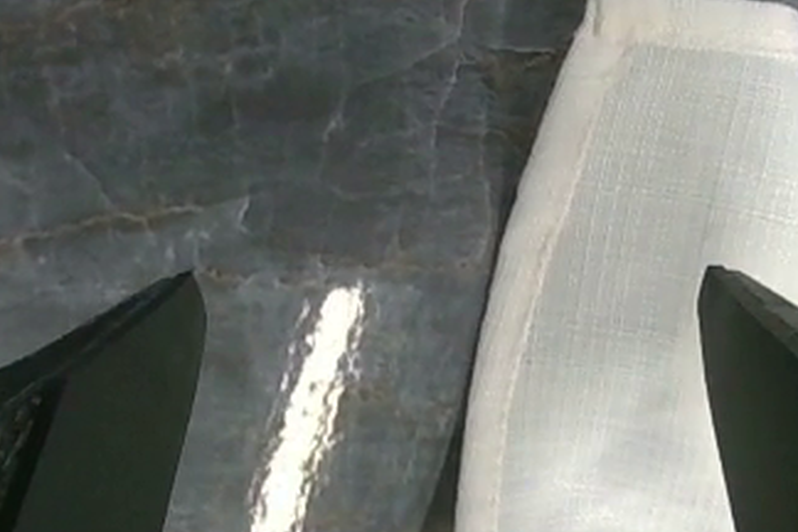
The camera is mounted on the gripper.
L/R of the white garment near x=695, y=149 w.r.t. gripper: Right
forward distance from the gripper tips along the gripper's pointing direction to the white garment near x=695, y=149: 4 centimetres
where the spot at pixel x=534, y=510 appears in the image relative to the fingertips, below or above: Below
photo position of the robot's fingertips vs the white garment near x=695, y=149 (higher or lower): Lower
